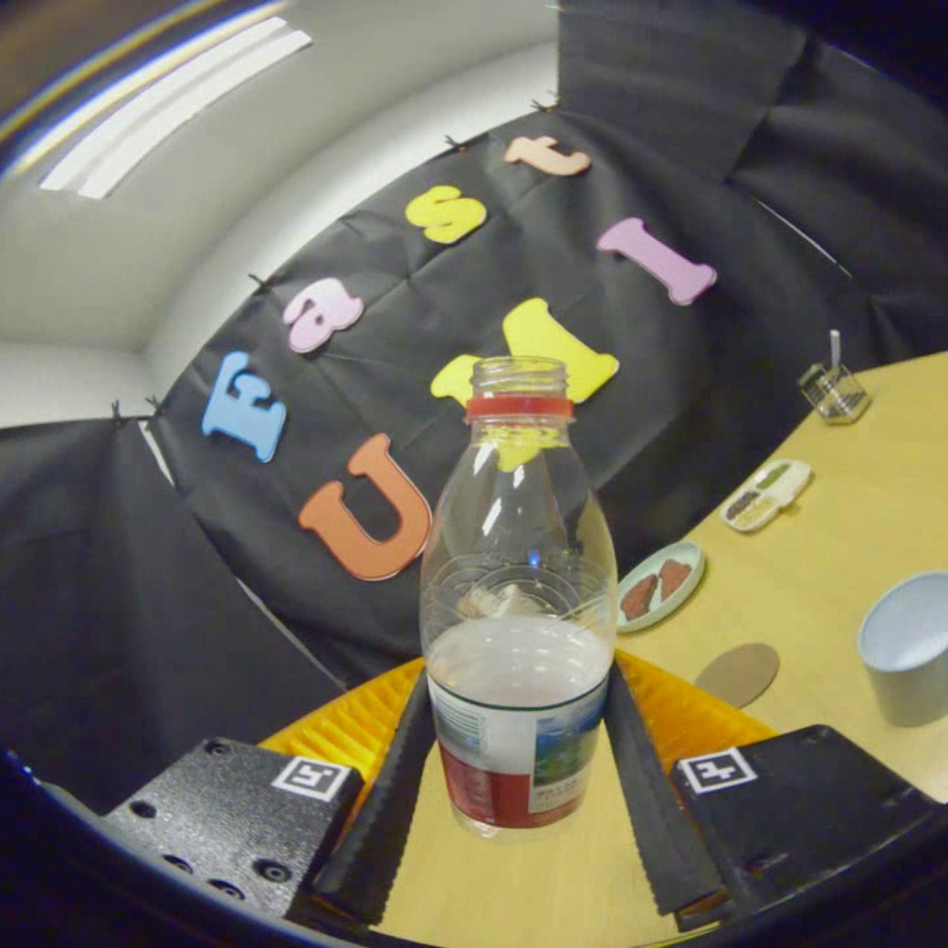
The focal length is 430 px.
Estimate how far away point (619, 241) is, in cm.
86.3
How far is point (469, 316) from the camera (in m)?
0.938
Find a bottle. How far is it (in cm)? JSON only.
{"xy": [520, 564], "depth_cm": 10.0}
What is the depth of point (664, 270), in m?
0.841
